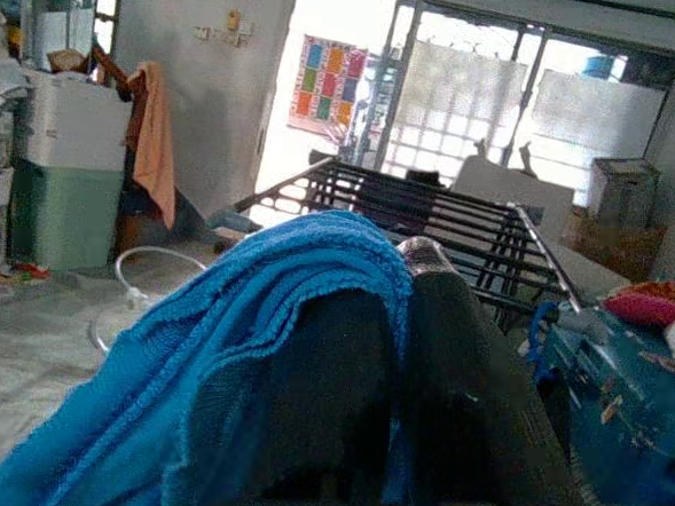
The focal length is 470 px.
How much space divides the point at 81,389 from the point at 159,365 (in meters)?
0.02

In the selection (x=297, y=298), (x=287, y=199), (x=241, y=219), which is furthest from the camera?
(x=287, y=199)

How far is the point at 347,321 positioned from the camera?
0.218 feet

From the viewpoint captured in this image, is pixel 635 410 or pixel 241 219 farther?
pixel 635 410

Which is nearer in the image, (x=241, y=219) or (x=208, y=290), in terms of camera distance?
(x=208, y=290)

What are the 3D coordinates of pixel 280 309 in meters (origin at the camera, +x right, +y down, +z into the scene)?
(-0.009, 0.009, 0.073)

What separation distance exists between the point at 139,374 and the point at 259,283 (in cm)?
2.9

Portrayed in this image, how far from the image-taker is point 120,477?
8.0 centimetres

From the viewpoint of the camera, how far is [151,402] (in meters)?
0.08

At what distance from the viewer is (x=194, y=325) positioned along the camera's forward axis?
3.14 inches

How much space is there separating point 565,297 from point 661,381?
34.9 cm

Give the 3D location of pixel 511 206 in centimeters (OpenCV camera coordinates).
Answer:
(44.6, -11.9, 117.5)

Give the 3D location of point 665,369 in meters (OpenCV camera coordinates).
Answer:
(0.663, 0.235, 0.932)

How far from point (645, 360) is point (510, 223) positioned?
1.302 ft

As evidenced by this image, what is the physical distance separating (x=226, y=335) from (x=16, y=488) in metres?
0.05

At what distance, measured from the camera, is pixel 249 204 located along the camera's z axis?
2.388ft

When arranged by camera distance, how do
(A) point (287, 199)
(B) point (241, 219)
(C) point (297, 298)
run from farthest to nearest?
(A) point (287, 199) > (B) point (241, 219) > (C) point (297, 298)

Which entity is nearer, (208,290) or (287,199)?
(208,290)

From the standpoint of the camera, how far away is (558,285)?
0.77 metres

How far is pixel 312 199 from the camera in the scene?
1.03 metres

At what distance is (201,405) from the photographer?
0.08 metres

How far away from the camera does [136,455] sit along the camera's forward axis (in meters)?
0.08
